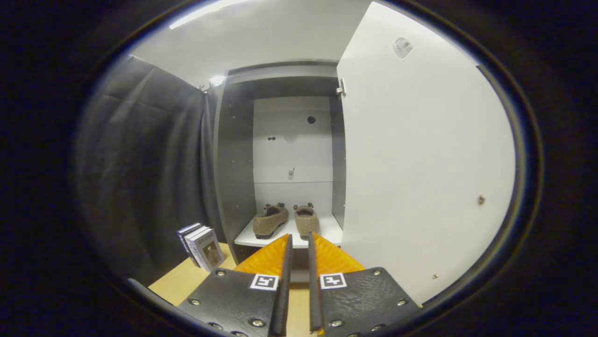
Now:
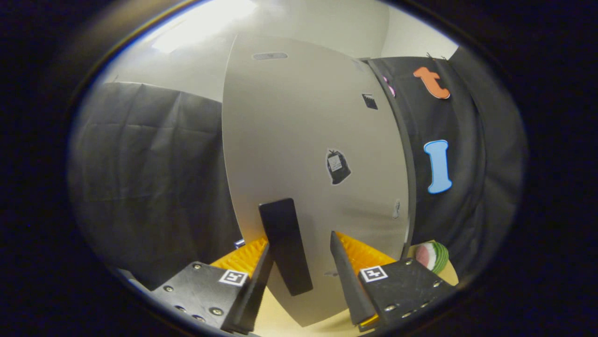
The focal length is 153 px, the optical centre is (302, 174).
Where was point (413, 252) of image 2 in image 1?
hidden
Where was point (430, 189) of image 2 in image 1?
hidden
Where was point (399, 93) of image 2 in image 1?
hidden
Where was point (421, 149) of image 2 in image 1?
hidden
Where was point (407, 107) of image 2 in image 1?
hidden
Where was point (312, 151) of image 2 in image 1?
moved
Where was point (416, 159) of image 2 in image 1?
hidden
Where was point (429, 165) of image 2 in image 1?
hidden
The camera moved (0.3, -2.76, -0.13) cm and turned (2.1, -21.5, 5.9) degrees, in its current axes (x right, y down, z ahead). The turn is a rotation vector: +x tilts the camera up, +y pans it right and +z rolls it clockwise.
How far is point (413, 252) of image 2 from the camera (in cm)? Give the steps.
In image 1: hidden, so can't triangulate
Estimated depth ≈ 57.7 cm
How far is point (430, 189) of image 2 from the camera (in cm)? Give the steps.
In image 1: hidden, so can't triangulate
Estimated depth ≈ 60.3 cm
